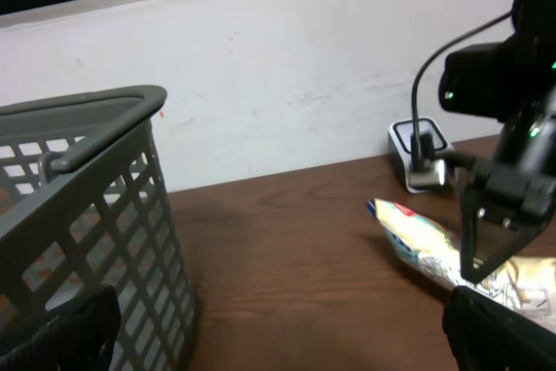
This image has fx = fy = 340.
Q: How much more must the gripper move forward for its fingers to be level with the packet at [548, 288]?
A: Roughly 133 millimeters ahead of the tips.
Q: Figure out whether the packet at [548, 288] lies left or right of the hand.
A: Looks like right.
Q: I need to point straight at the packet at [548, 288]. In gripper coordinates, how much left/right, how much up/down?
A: It's 217 millimeters to the right and 119 millimeters down in the gripper's frame.
